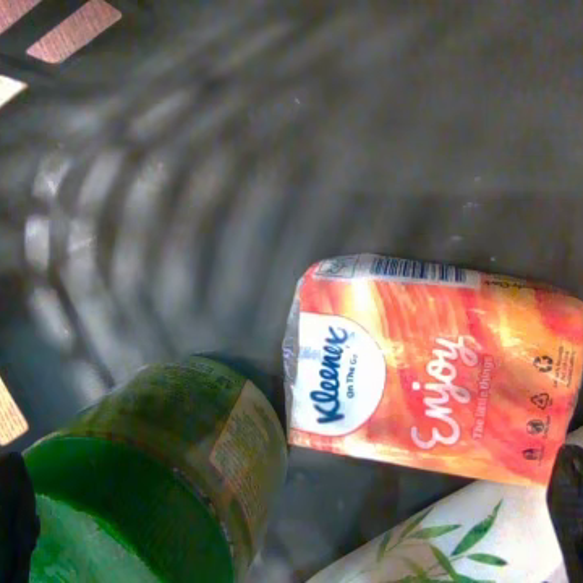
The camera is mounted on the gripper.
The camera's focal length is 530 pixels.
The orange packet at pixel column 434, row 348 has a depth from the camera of 5.5 in.
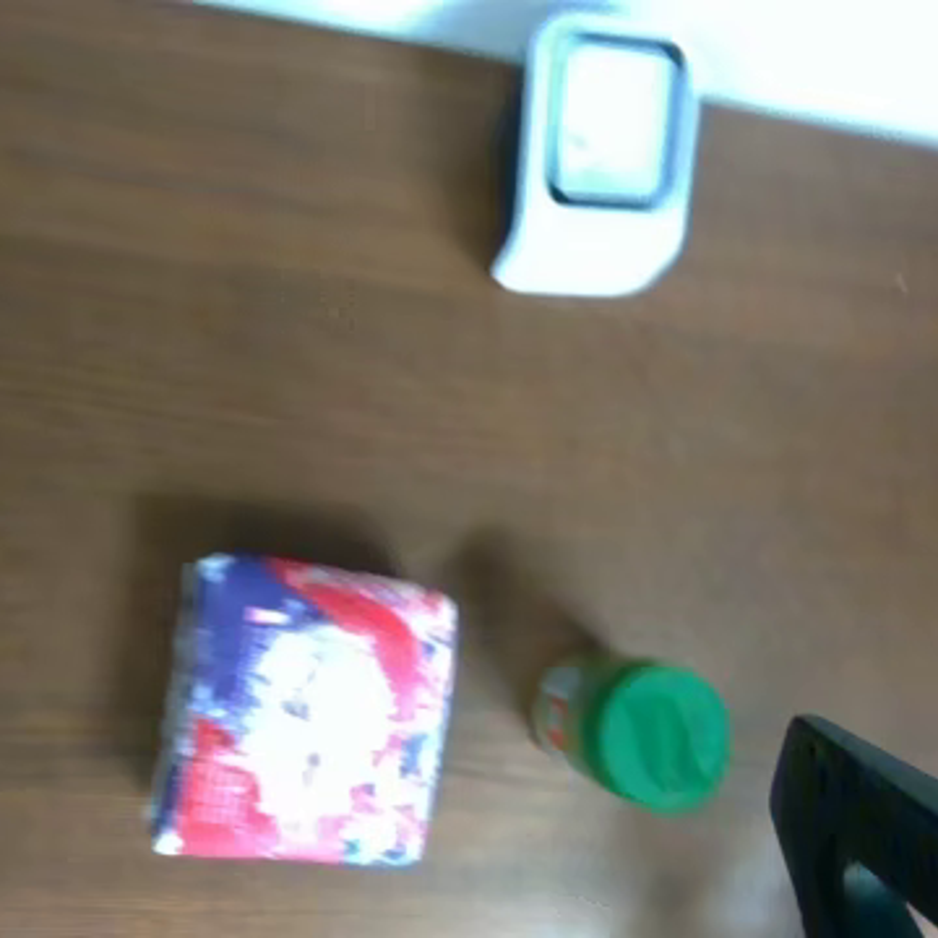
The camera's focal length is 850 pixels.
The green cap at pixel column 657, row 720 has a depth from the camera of 15.3 in.
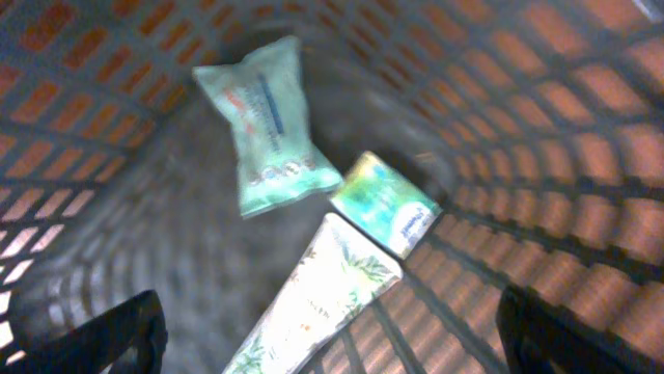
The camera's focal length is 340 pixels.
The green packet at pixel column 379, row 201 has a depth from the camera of 10.5 in.
